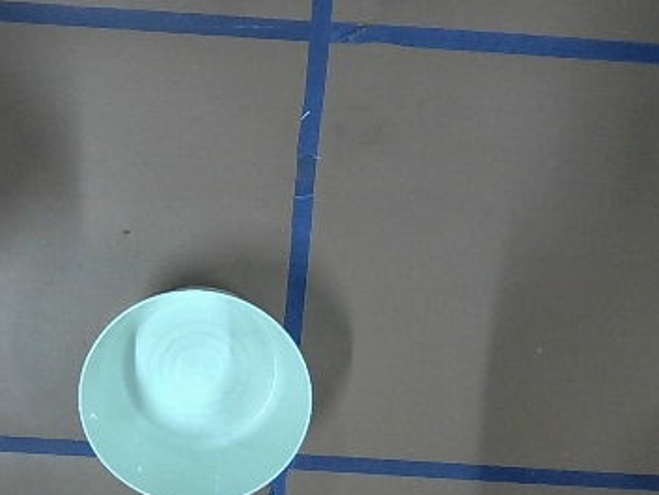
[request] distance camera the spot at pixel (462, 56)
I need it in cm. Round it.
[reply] 45 centimetres
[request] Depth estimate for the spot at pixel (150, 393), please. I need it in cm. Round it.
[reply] 48 centimetres
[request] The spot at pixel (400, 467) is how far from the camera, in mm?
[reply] 504 millimetres
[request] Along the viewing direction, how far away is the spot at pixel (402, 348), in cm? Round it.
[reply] 49 centimetres
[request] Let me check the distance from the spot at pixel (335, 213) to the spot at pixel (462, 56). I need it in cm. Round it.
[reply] 10 centimetres
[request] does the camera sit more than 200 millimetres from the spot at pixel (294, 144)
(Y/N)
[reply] Y
